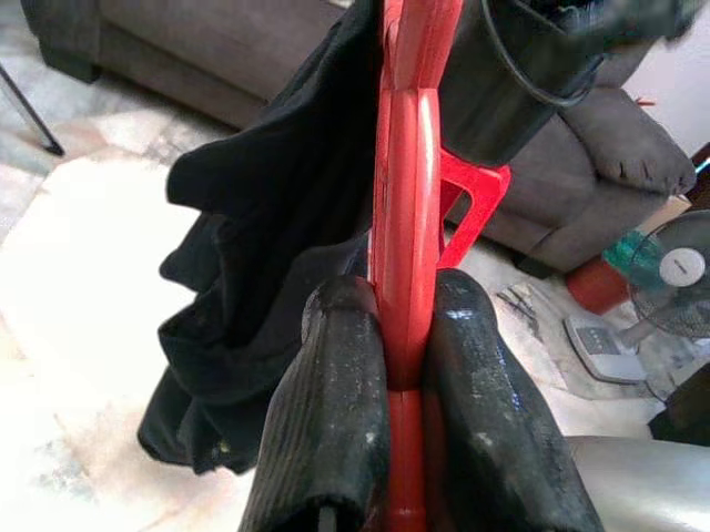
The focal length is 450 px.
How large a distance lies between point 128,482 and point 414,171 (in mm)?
798

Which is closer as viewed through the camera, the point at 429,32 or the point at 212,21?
the point at 429,32

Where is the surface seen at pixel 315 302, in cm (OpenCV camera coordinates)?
(-0.8, 0.6, 7.9)

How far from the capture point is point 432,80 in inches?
2.78

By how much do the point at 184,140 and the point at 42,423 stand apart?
821 mm

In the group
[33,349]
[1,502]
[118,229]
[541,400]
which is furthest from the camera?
[118,229]

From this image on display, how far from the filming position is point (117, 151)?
1.111 m

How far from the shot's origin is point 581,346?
148.6cm

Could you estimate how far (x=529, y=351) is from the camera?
4.564 feet

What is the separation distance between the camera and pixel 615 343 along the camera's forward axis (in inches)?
62.33

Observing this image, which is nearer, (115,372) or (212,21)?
(115,372)

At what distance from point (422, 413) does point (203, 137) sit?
1.367 metres

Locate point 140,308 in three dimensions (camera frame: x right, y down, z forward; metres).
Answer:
(-0.430, 0.082, 0.877)

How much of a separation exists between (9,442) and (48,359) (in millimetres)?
139

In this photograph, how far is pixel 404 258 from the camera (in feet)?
0.233

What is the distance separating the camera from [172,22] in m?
1.046

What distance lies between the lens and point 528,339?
1426 millimetres

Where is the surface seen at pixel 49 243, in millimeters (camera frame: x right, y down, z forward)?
(-612, -47, 879)

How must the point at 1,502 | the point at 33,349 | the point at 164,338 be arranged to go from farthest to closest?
1. the point at 33,349
2. the point at 1,502
3. the point at 164,338

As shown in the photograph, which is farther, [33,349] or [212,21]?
[212,21]

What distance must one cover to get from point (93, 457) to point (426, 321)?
2.619ft

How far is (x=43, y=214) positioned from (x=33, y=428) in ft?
1.483

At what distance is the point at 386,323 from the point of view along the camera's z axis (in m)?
0.073
